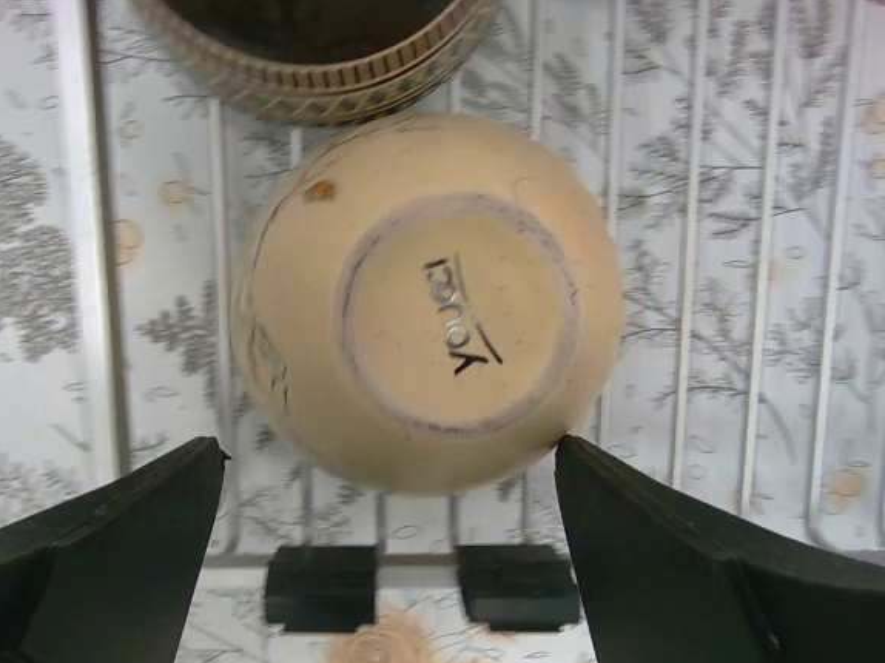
- The beige bowl seen at (x=427, y=313): how wide? Answer in cm.
- Looks like 8.5 centimetres.
- How far off is the beige bowl seen at (x=427, y=313) from whoever took this picture? Answer in cm.
- I'd say 12.1 centimetres.
- Kindly provide the distance between the beige bowl seen at (x=427, y=313) and the dish rack seen at (x=232, y=566). Answer in cm.
- Best guess: 16.7 centimetres.
- Distance of the dish rack seen at (x=232, y=566) from the lens? Answer in cm.
- The depth is 24.3 centimetres.
